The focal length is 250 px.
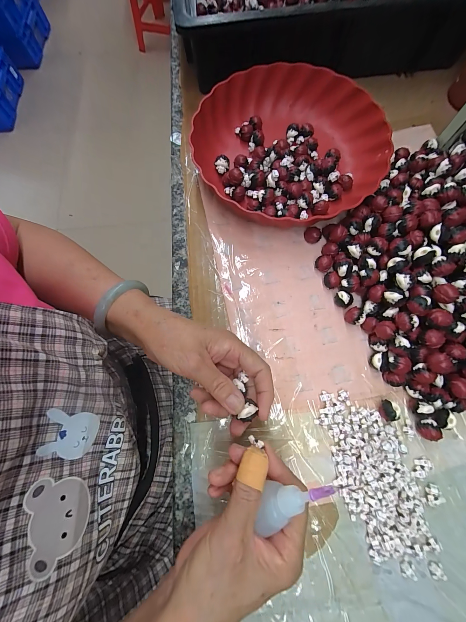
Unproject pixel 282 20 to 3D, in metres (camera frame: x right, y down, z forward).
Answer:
(0.064, -0.380, 0.331)

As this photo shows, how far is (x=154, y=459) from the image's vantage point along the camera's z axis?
31.3 cm

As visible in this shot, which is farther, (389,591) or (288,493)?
(389,591)

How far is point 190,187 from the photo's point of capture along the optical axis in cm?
36.0

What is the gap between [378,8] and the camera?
1.156 ft

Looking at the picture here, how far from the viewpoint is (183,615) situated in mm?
157

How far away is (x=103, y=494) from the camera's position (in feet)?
0.65

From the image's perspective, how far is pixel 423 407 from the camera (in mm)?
256

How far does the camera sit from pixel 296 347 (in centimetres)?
29.1

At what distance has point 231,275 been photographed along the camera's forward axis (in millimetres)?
317

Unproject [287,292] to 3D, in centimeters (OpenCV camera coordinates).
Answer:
(6.7, -2.2, 31.0)

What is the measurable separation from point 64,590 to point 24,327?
0.17 metres

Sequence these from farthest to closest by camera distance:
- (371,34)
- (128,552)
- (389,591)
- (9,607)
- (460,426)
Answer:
1. (371,34)
2. (128,552)
3. (460,426)
4. (389,591)
5. (9,607)

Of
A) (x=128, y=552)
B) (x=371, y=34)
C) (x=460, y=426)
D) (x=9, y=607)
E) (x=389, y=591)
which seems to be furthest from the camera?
(x=371, y=34)

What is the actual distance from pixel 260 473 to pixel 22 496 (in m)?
0.15

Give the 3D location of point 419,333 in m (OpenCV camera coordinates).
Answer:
(0.190, 0.023, 0.258)

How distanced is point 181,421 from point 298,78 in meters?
0.49

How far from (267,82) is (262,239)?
0.784 feet

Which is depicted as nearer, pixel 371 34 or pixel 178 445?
pixel 178 445

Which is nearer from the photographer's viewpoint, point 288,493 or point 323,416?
point 288,493

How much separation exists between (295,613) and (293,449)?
0.438 feet

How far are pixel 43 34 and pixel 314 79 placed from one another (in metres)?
2.64

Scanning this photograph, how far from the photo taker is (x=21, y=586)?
0.14 m
